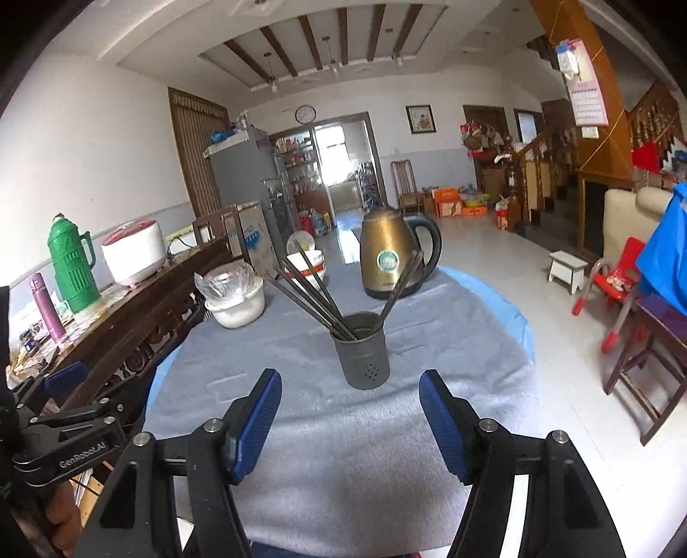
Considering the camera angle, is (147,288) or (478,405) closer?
(478,405)

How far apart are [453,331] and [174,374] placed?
643mm

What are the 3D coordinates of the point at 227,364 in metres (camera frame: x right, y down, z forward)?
(-0.270, 0.138, 0.540)

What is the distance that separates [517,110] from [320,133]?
406.1 centimetres

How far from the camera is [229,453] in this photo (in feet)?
0.212

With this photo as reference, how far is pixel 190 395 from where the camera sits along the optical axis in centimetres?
45.9

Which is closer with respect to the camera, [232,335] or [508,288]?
[232,335]

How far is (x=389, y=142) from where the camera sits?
402.2cm

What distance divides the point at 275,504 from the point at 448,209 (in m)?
4.410

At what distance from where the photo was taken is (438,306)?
22.28 inches

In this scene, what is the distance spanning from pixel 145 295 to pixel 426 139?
4.895 meters

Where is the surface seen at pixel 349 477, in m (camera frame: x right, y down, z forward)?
(0.003, 0.211, 0.271)

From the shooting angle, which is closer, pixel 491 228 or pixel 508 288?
pixel 508 288

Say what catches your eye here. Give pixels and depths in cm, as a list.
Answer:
- desk [300, 450]: 31.9 cm

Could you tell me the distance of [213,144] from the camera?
8.117 ft

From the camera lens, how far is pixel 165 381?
1.670 feet

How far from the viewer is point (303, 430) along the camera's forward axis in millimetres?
349

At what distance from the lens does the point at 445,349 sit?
1.451ft
